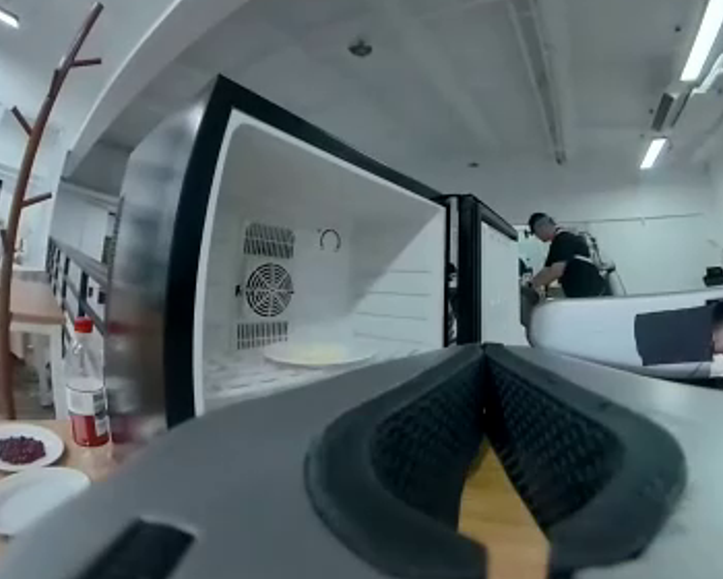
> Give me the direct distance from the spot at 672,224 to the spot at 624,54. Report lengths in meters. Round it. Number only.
3.3
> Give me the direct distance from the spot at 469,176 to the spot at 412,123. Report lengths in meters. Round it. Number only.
1.5
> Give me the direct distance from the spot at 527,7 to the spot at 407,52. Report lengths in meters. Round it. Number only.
1.3
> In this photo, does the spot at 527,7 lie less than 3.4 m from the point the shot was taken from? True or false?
true
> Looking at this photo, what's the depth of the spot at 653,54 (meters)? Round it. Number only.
1.5
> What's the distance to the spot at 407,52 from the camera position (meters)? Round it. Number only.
2.5
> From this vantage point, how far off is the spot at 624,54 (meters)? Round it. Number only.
1.7
